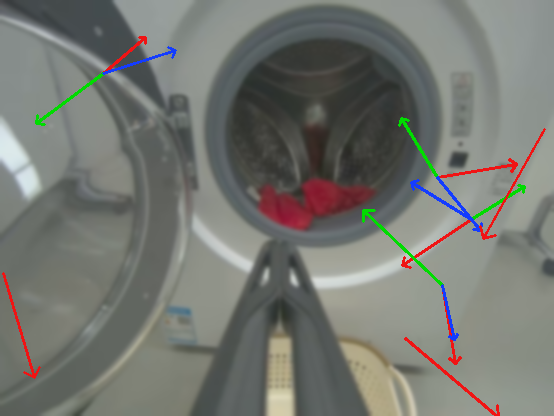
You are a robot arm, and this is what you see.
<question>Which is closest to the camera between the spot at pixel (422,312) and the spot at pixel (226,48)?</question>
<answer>I'd say the spot at pixel (226,48).</answer>
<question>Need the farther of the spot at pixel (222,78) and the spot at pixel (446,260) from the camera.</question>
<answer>The spot at pixel (446,260) is the more distant one.</answer>
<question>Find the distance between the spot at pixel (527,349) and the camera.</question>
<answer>Approximately 0.590 m.</answer>
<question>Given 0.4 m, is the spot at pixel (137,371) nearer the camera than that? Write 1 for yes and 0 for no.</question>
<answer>0</answer>
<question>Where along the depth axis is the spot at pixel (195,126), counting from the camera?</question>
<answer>The depth is 0.399 m.</answer>
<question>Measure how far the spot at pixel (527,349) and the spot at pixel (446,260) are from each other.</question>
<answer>Around 0.408 m.</answer>
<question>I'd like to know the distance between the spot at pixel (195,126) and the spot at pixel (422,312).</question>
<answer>Approximately 0.501 m.</answer>
